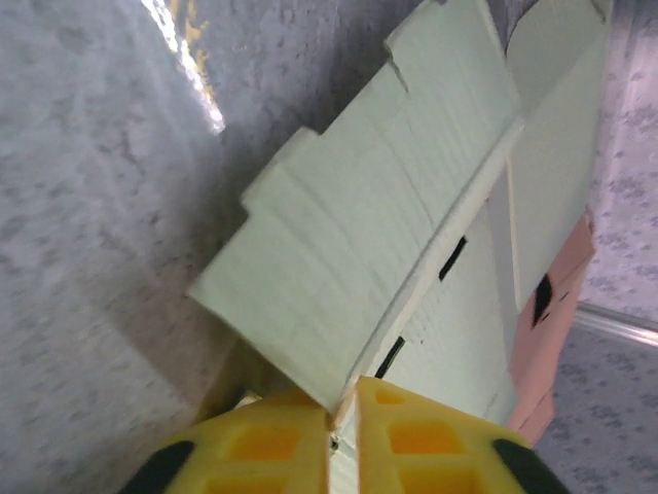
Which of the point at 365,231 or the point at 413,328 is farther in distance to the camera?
the point at 413,328

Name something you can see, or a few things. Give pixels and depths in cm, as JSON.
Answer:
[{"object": "paper box", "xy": [411, 207], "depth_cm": 9.0}]

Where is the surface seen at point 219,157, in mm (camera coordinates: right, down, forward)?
(-20, -15, 70)

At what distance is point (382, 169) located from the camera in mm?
83

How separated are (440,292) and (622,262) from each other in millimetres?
736

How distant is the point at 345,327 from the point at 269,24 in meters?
0.06

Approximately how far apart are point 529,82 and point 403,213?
0.13 metres

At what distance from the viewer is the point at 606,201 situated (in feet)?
2.11

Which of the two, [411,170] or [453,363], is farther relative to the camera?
[453,363]

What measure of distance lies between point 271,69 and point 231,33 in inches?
0.40

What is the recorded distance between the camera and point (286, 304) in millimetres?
70

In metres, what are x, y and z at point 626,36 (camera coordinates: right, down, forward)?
(0.347, -0.250, 0.473)

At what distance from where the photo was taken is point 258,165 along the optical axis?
7.7 centimetres

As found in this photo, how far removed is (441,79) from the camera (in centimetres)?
9.2

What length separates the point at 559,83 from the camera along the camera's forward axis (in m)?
0.19

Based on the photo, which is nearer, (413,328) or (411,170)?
(411,170)

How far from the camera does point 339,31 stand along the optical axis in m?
0.09

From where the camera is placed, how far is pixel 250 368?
8.8cm
